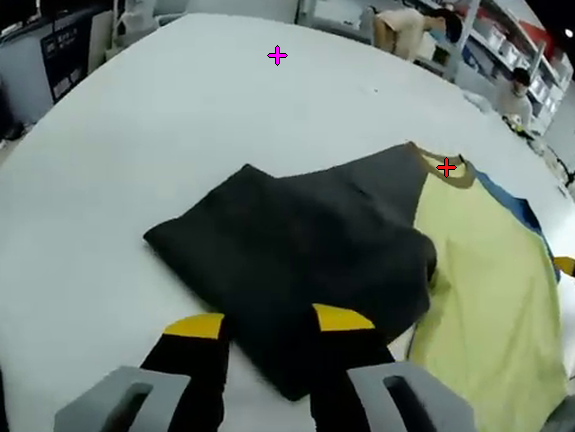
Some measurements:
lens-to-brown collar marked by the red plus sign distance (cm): 29.0
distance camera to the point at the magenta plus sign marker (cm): 41.5
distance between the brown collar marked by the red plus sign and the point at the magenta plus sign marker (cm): 35.9
